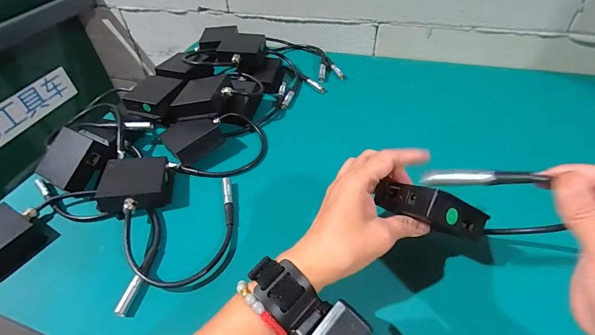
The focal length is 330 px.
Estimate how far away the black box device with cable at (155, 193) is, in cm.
37.6
